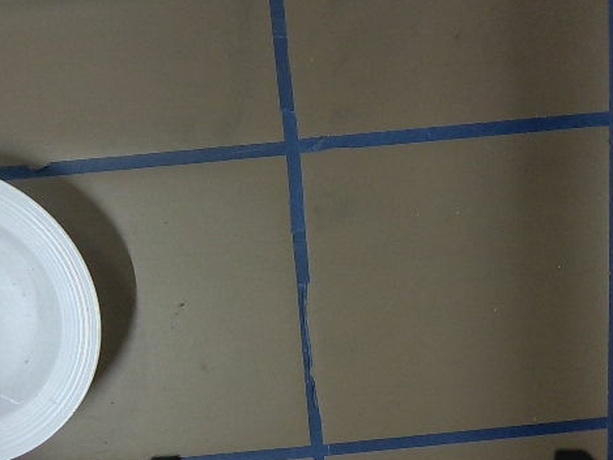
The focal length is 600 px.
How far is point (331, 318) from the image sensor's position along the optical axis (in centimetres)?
46.4

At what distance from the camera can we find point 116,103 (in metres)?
0.437

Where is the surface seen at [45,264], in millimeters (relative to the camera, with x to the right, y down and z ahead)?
(-181, 24, 425)

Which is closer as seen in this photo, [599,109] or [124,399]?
[599,109]

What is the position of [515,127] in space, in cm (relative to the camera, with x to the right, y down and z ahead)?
(15.4, -7.5, 44.1)

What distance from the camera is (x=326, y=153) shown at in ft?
1.455

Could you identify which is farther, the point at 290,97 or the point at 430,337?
the point at 430,337

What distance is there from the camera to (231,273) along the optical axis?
45.8 centimetres

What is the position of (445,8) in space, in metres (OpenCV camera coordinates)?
(0.098, -0.157, 0.428)

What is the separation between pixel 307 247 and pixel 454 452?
207 mm

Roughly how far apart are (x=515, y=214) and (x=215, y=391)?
0.880 feet

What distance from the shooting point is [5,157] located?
44.3 cm

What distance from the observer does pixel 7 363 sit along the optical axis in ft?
1.514

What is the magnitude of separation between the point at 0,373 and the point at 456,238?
1.182 ft

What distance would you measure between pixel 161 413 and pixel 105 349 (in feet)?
0.219

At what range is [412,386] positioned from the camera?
0.473m

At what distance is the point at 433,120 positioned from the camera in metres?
0.440

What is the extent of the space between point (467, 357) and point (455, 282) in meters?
0.061

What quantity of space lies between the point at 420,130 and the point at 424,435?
24.2 centimetres

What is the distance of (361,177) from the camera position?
0.446 meters
